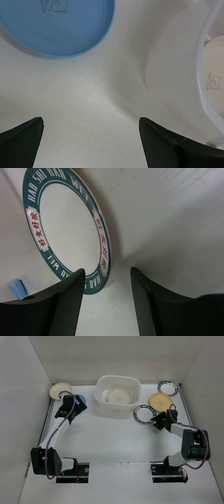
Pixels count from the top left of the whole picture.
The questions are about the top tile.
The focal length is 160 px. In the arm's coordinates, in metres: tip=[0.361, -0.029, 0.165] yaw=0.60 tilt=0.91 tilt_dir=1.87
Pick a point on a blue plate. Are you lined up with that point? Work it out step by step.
Blue plate: at (53, 25)
Where the gripper would land if it went straight down: (66, 109)
Gap right in the picture ~ -0.022 m
Gap up in the picture ~ 0.142 m
Picture right, in the arm's axes = (cos(yaw), sin(yaw)) = (cos(0.60), sin(0.60)) = (0.825, 0.565)
Picture up, in the arm's axes = (-sin(yaw), cos(yaw)) = (-0.565, 0.825)
Move = gap right * picture right + gap up * picture up = -0.022 * (0.825, 0.565) + 0.142 * (-0.565, 0.825) = (-0.098, 0.105) m
New position = tip + move = (0.361, -0.029) + (-0.098, 0.105) = (0.263, 0.076) m
Distance to move = sqrt((-0.098)**2 + 0.105**2) = 0.144 m
Lined up (within 0.02 m)? 0.144 >= 0.02, so no
